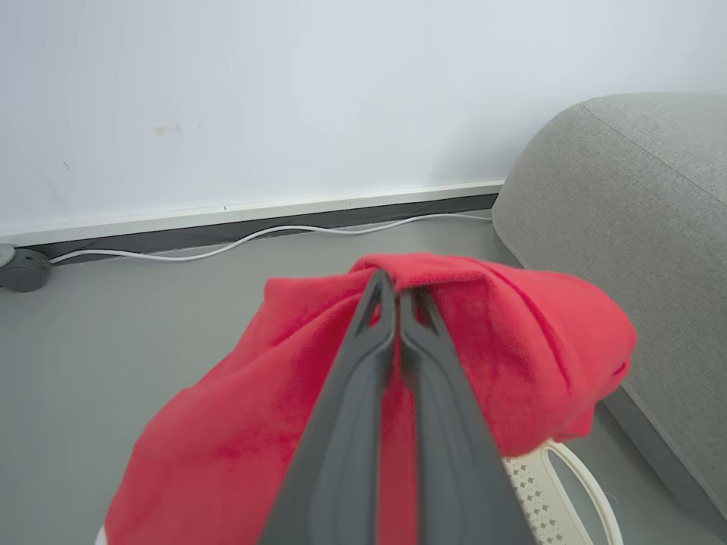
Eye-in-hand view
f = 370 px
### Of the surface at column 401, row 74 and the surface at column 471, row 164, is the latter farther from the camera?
Yes.

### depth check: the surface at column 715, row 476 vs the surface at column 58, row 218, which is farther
surface at column 58, row 218

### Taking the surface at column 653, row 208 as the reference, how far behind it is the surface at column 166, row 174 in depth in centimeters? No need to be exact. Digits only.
15

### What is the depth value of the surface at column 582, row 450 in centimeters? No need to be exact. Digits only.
44

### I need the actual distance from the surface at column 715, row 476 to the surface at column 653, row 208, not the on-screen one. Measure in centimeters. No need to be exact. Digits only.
26

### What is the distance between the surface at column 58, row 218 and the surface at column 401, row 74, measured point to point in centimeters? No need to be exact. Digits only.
49

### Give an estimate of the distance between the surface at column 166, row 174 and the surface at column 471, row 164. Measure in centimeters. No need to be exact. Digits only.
48

